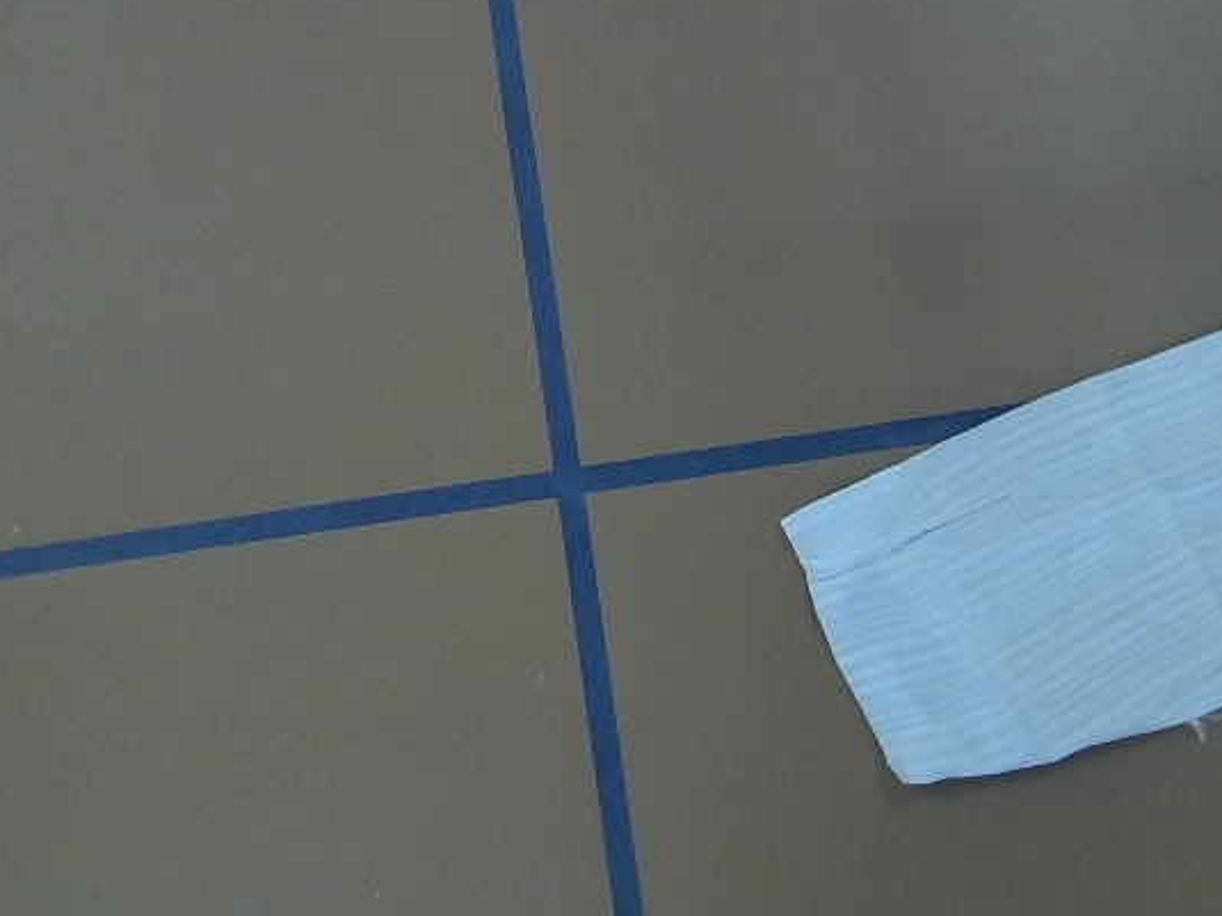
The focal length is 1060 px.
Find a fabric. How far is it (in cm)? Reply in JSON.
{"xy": [1097, 567], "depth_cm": 37.7}
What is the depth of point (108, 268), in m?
0.400
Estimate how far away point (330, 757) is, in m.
0.369
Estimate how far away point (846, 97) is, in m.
0.410
